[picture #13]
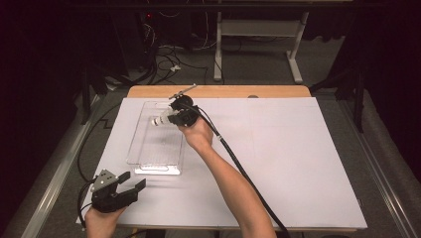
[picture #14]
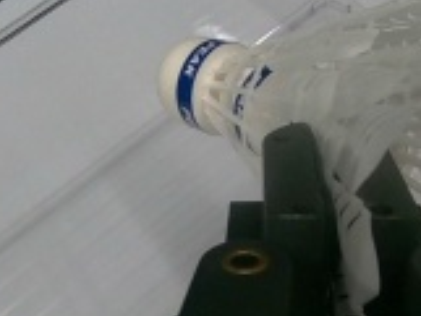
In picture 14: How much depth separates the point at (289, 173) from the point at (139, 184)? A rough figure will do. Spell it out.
fourteen centimetres
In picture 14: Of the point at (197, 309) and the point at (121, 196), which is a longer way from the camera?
the point at (121, 196)
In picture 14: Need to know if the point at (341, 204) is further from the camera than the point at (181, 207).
no
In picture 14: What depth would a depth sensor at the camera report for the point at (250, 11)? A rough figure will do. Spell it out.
twenty-seven centimetres
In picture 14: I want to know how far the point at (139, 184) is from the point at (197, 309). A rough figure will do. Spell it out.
seventeen centimetres
